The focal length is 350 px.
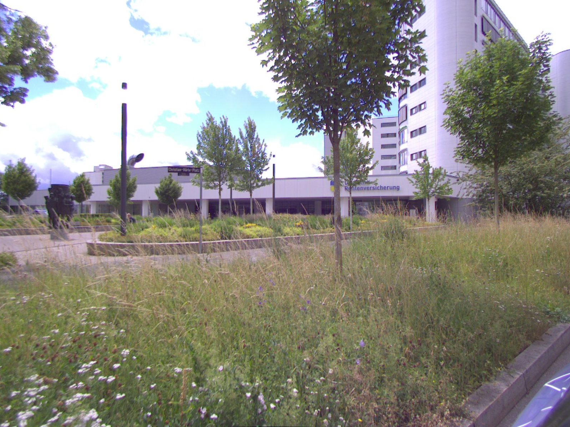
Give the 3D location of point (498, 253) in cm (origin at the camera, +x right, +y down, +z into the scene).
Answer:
(409, 75, 697)

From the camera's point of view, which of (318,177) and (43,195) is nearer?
(43,195)

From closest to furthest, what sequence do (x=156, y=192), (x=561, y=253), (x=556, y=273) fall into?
1. (x=556, y=273)
2. (x=561, y=253)
3. (x=156, y=192)

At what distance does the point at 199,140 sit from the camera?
21.3 metres

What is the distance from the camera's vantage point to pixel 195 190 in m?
48.8

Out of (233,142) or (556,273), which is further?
(233,142)

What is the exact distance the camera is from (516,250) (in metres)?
7.26

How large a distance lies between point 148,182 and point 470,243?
4997cm

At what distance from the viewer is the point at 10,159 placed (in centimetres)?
2993

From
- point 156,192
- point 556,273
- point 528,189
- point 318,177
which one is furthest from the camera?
point 318,177

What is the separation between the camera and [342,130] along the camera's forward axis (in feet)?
20.6

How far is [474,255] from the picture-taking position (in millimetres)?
7064

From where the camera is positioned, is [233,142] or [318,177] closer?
[233,142]

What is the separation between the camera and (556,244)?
770 cm

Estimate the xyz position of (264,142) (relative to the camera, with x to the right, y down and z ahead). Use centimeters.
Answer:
(-138, -446, 2284)

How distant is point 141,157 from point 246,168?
49365 millimetres

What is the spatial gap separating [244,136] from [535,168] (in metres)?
15.9

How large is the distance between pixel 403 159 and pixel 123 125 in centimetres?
4893

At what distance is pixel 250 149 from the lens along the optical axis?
23.3 meters

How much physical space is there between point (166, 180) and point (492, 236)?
38.5 metres

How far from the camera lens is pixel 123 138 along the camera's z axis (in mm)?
13325

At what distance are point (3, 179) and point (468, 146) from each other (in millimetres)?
35171

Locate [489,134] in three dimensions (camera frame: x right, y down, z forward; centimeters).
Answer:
(638, -239, 1128)
